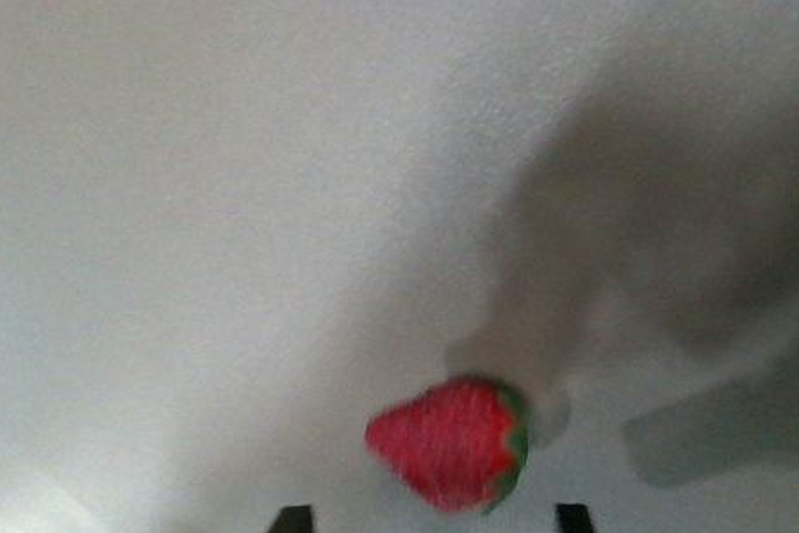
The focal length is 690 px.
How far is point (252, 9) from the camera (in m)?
0.145
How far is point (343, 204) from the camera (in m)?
0.162
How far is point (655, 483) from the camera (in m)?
0.161
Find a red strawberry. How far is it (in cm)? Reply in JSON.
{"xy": [453, 442], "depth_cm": 17.1}
